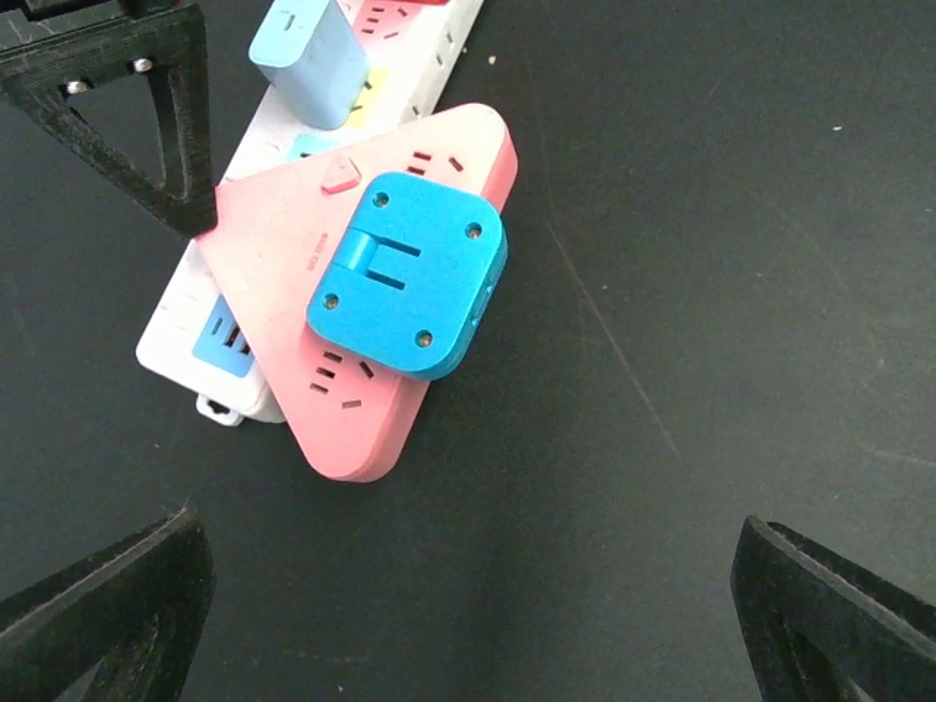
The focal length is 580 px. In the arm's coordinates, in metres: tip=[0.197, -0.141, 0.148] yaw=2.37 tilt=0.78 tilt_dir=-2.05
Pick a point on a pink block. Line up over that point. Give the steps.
Pink block: at (348, 410)
Spot straight below the gripper: (575, 538)
Offset right in the image ≈ -0.067 m
Offset up in the image ≈ 0.042 m
Image right, in the arm's axes = (cos(yaw), sin(yaw)) = (cos(2.37), sin(2.37)) = (-0.717, 0.697)
Image up, in the arm's axes = (-sin(yaw), cos(yaw)) = (-0.697, -0.717)
Move = offset right × image right + offset up × image up = -0.067 × (-0.717, 0.697) + 0.042 × (-0.697, -0.717) = (0.019, -0.077) m
Goal = tip + move = (0.197, -0.141) + (0.019, -0.077) = (0.216, -0.218) m
Distance to move = √(0.019² + (-0.077)²) = 0.079 m
Lined up to begin with (within 0.02 m)? 0.079 ≥ 0.02, so no
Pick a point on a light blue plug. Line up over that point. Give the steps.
Light blue plug: at (307, 50)
Spot straight below the gripper: (575, 538)
Offset right in the image ≈ -0.086 m
Offset up in the image ≈ 0.184 m
Image right, in the arm's axes = (cos(yaw), sin(yaw)) = (cos(2.37), sin(2.37)) = (-0.717, 0.697)
Image up, in the arm's axes = (-sin(yaw), cos(yaw)) = (-0.697, -0.717)
Move = offset right × image right + offset up × image up = -0.086 × (-0.717, 0.697) + 0.184 × (-0.697, -0.717) = (-0.067, -0.192) m
Goal = tip + move = (0.197, -0.141) + (-0.067, -0.192) = (0.130, -0.333) m
Distance to move = √((-0.067)² + (-0.192)²) = 0.203 m
Lined up to begin with (within 0.02 m)? 0.203 ≥ 0.02, so no
